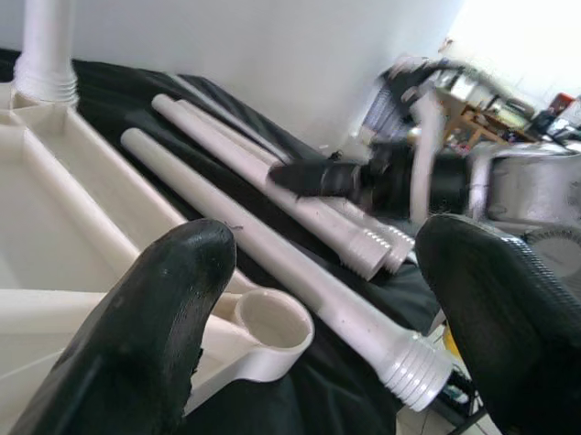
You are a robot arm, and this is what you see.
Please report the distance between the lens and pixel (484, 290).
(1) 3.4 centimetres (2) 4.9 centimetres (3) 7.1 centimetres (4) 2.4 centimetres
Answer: 3
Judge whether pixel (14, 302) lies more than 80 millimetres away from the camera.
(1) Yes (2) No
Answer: 1
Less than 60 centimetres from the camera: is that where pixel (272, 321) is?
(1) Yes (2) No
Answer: 1
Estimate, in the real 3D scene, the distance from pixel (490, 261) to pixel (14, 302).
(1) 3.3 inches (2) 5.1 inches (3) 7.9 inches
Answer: 3
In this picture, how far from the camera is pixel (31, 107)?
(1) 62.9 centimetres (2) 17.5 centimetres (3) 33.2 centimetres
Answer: 3
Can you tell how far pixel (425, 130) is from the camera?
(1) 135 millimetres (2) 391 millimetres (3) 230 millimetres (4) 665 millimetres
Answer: 3
